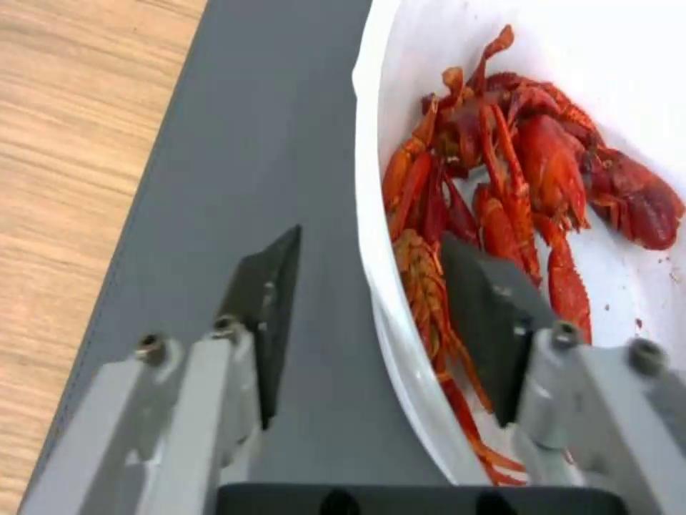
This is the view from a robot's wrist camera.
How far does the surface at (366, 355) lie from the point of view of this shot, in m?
0.191 m.
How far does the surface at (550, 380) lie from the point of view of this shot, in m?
0.082 m.
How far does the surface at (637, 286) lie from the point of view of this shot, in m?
0.208 m.
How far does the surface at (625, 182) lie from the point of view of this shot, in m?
0.200 m.
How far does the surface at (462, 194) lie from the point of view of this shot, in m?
0.185 m.
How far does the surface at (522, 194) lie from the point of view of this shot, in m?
0.166 m.
